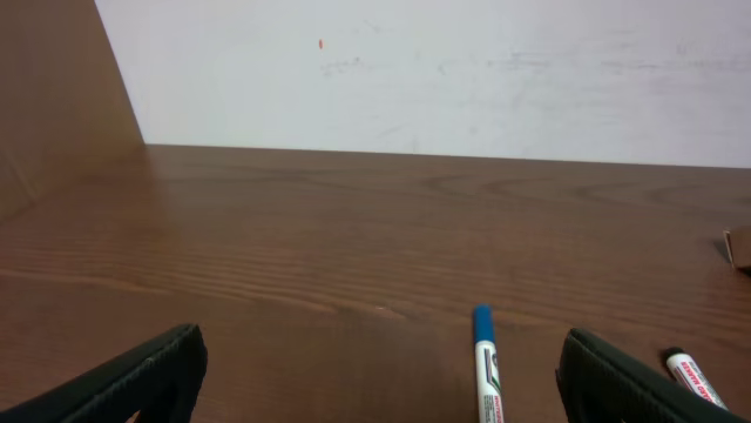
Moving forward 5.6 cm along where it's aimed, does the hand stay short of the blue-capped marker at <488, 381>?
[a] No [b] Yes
b
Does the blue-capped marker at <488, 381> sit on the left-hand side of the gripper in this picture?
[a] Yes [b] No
b
